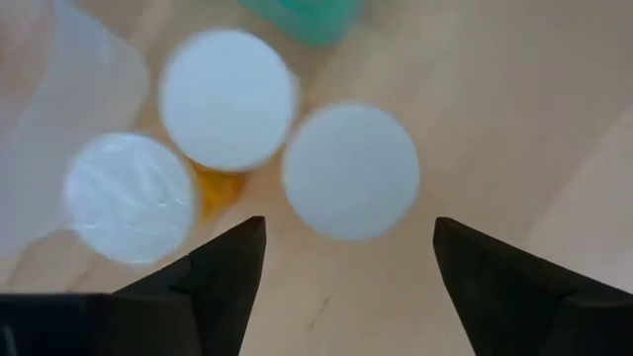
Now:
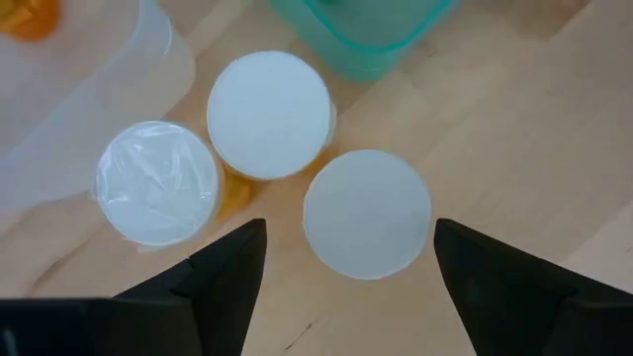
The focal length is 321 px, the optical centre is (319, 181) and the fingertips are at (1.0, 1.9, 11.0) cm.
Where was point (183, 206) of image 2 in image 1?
[162, 217]
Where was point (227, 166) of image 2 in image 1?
[199, 165]
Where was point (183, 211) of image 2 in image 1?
[163, 222]
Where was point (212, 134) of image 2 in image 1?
[172, 135]
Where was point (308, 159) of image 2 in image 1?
[279, 139]
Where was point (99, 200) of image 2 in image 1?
[77, 228]
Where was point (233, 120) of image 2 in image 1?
[190, 116]
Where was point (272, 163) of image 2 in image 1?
[242, 152]
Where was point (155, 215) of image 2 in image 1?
[137, 232]
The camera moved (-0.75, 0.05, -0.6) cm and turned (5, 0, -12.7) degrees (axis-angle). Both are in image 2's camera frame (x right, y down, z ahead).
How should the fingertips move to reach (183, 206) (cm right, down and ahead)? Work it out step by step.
In image 1: (162, 217)
Lens distortion: small
Without the rotation = (162, 217) rotated by (-5, 0, 12.7) degrees = (153, 210)
Parallax in x = 153 − 183 = -30 px
Pixels from centre = 153 − 319 = -166 px
Depth = (focal length × move right − pixels from centre × move ahead) ÷ parallax = (321 × (-0.75) − (-166) × (-0.6)) ÷ (-30) = (-240.75 − 99.6) ÷ (-30) = -340.35 ÷ (-30) = 11.3 cm
Right of the camera = (x − centre x) × depth ÷ focal length = (183 − 319) × 11.3 ÷ 321 = -4.8 cm
Down from the camera = (y − centre y) × depth ÷ focal length = (206 − 181) × 11.3 ÷ 321 = 0.9 cm
From the fingertips = (right, down, depth) − fingertips = (-4.8, 0.9, 11.3) − (1.0, 1.9, 11.0) = (-5.8, -1.0, 0.3) cm
Would closing now pinch that exact spot? no
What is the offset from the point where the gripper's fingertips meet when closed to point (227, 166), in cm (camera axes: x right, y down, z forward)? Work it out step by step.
In image 1: (199, 165)
Lens distortion: small
Without the rotation = (199, 165) rotated by (-5, 0, 12.7) degrees = (203, 167)
Parallax in x = 203 − 227 = -24 px
Pixels from centre = 203 − 319 = -116 px
Depth = (focal length × move right − pixels from centre × move ahead) ÷ parallax = (321 × (-0.75) − (-116) × (-0.6)) ÷ (-24) = (-240.75 − 69.6) ÷ (-24) = -310.35 ÷ (-24) = 12.9 cm
Right of the camera = (x − centre x) × depth ÷ focal length = (227 − 319) × 12.9 ÷ 321 = -3.7 cm
Down from the camera = (y − centre y) × depth ÷ focal length = (166 − 181) × 12.9 ÷ 321 = -0.6 cm
From the fingertips = (right, down, depth) − fingertips = (-3.7, -0.6, 12.9) − (1.0, 1.9, 11.0) = (-4.7, -2.5, 1.9) cm
Would closing now pinch that exact spot? no
